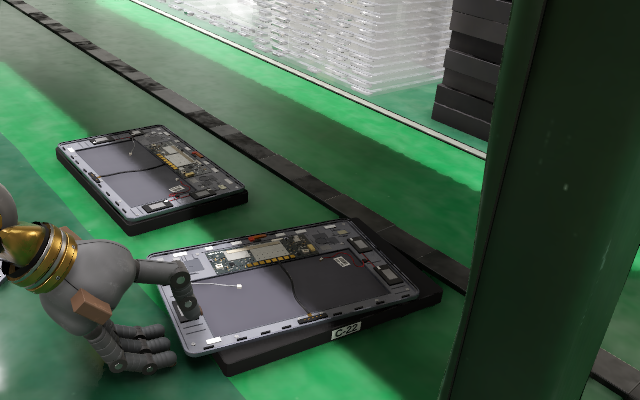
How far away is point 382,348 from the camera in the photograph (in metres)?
0.691

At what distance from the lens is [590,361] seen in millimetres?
277

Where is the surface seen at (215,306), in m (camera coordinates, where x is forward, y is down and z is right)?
(0.697, 0.123, -0.121)

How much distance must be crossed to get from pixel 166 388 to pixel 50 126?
73.0 cm

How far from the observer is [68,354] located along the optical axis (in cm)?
64.0

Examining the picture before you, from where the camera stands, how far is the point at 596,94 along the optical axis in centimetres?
20.7

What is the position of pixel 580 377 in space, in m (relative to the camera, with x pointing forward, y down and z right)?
(0.277, 0.081, 0.119)

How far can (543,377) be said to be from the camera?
0.255 metres

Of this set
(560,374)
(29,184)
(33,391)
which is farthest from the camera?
(29,184)

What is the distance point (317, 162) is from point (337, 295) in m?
0.423

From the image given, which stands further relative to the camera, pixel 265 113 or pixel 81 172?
pixel 265 113

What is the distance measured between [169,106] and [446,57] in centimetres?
60.3

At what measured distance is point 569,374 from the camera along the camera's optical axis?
262mm

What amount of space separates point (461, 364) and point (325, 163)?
2.755 ft

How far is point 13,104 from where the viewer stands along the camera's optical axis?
1.233 m

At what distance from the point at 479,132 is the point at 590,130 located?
3.613 ft

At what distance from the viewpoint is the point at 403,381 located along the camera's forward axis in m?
0.649

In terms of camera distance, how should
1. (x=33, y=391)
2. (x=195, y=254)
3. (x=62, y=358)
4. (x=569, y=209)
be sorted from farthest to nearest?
(x=195, y=254), (x=62, y=358), (x=33, y=391), (x=569, y=209)

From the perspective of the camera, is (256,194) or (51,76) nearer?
(256,194)

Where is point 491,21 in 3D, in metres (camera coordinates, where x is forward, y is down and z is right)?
(1.193, -0.352, 0.338)

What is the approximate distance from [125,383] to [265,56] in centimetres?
121.9

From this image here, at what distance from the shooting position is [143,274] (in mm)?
583

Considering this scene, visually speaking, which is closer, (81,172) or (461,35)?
(81,172)
